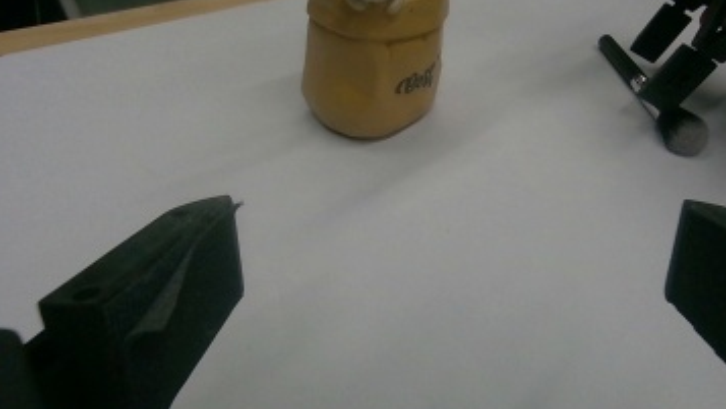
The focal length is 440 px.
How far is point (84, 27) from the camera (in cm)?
37.9
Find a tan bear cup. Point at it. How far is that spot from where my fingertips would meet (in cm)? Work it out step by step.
Where the fingertips would meet: pixel (447, 221), depth ≈ 11.4 cm
Tan bear cup: pixel (375, 43), depth ≈ 21.8 cm
Forward = object depth − fingertip depth = 21.8 − 11.4 = 10.4 cm
Right of the fingertips ≈ -2.7 cm
Down from the fingertips ≈ -8.1 cm
Distance = √(forward² + right² + down²) = √(10.4² + (-2.7)² + (-8.1)²) = 13.5 cm
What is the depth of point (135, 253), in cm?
6.4
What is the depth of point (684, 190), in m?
0.247
